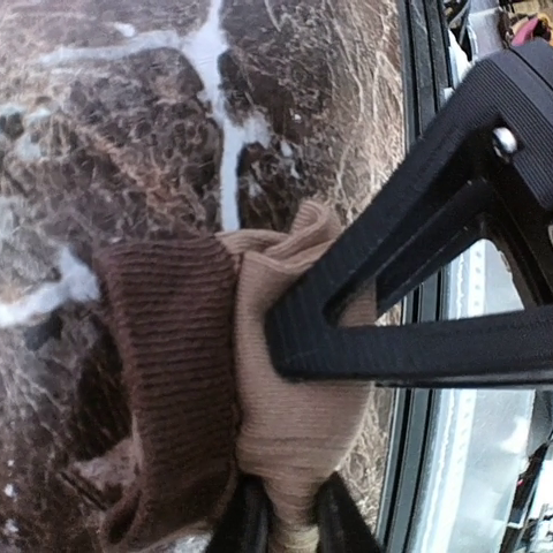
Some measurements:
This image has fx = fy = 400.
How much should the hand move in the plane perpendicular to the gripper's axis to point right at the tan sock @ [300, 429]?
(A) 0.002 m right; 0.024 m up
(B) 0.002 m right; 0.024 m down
(A) 0.002 m right; 0.024 m up
